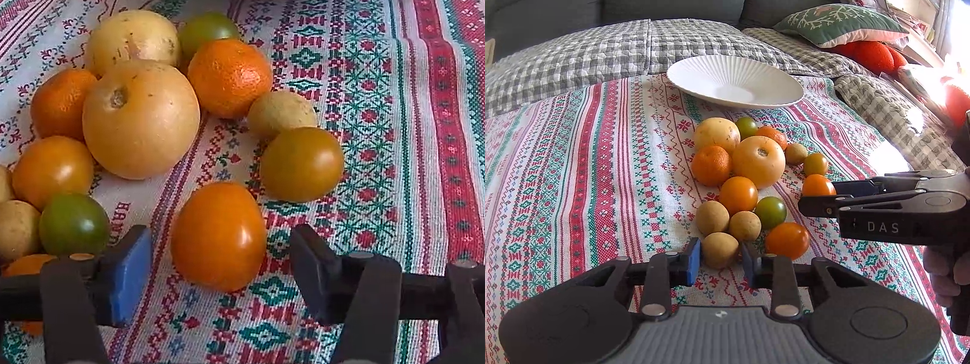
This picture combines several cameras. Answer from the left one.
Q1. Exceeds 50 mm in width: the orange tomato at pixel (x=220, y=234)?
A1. no

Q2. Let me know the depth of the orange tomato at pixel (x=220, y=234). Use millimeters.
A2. 148 mm

